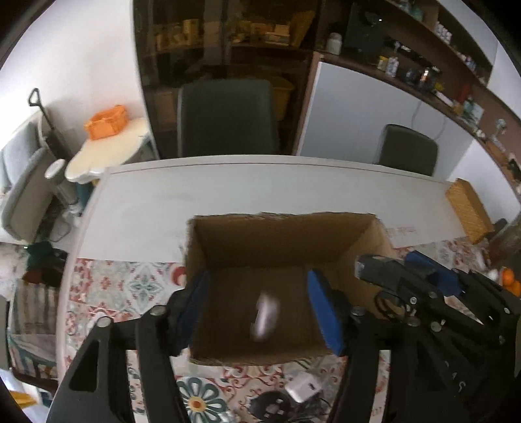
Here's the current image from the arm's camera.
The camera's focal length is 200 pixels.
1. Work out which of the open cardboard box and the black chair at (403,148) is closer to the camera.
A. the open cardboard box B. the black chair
A. the open cardboard box
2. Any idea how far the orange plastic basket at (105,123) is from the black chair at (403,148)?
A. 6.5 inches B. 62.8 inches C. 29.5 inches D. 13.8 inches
B. 62.8 inches
